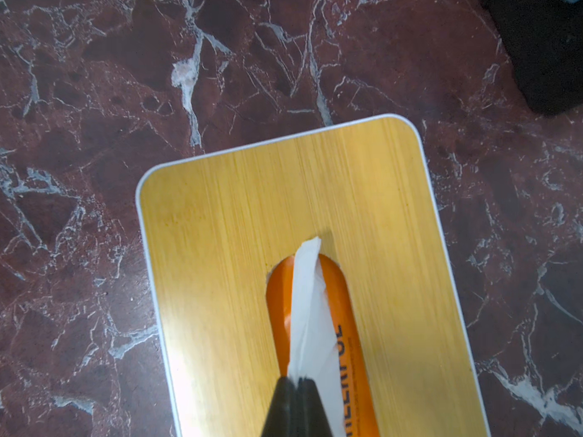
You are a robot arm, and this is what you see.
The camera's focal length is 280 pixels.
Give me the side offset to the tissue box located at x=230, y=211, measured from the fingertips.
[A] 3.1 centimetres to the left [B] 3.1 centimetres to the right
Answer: [A]
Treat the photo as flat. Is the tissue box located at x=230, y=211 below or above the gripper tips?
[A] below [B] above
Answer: [B]
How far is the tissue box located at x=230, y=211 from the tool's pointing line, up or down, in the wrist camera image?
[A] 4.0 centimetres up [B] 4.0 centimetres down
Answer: [A]
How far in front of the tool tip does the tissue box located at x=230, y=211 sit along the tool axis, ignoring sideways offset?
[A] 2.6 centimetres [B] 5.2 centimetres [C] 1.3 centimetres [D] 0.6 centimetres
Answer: [B]
